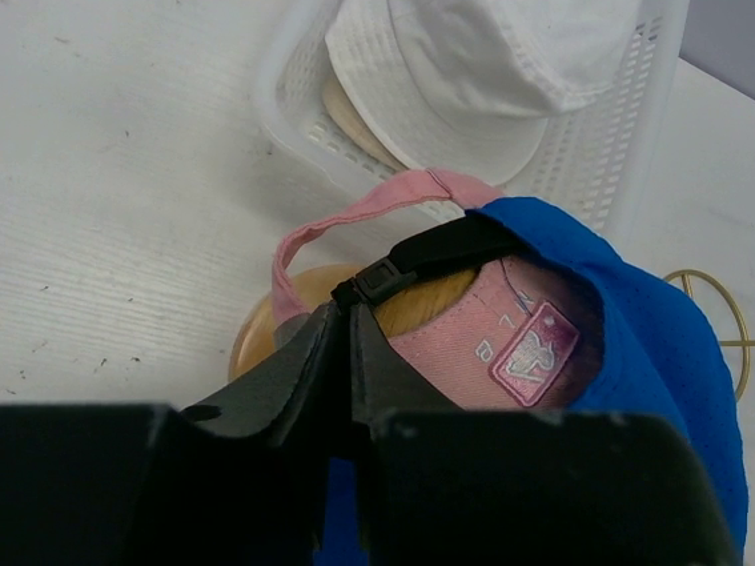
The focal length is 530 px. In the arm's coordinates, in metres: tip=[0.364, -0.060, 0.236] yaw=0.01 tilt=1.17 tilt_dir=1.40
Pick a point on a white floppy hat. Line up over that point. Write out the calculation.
White floppy hat: at (472, 33)
Going straight down, the gripper lands at: (231, 352)
Error right in the image ≈ 0.106 m
Error up in the image ≈ 0.182 m
Image right, in the arm's axes = (cos(yaw), sin(yaw)) = (cos(0.01), sin(0.01)) = (1.000, 0.010)
Image up, in the arm's axes = (-sin(yaw), cos(yaw)) = (-0.010, 1.000)
Move = error right · image right + error up · image up = 0.106 · (1.000, 0.010) + 0.182 · (-0.010, 1.000) = (0.104, 0.183) m
Target = tip + move = (0.364, -0.060) + (0.104, 0.183) = (0.468, 0.123) m
Distance to move = √(0.104² + 0.183²) = 0.210 m
Lined up already (within 0.02 m)? 0.210 ≥ 0.02, so no
